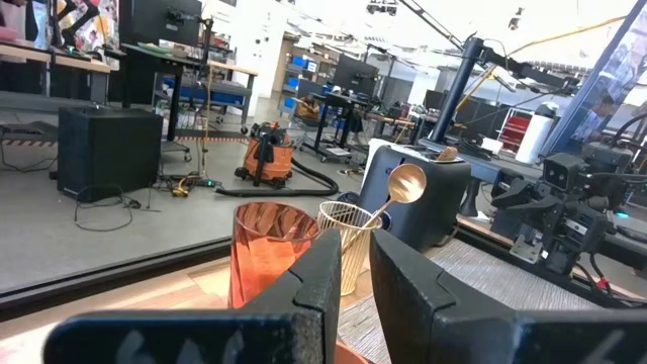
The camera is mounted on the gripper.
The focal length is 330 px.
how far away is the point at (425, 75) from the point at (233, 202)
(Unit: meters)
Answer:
About 3.564 m.
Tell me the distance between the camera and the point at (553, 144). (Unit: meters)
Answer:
About 1.196 m.
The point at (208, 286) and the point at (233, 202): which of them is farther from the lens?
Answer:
The point at (233, 202).
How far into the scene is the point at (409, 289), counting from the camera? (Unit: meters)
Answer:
About 0.069 m.
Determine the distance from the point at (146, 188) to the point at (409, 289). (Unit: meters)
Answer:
About 2.772 m.
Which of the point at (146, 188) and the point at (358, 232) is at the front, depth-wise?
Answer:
The point at (358, 232).
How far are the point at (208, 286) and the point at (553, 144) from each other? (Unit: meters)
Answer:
About 1.299 m.
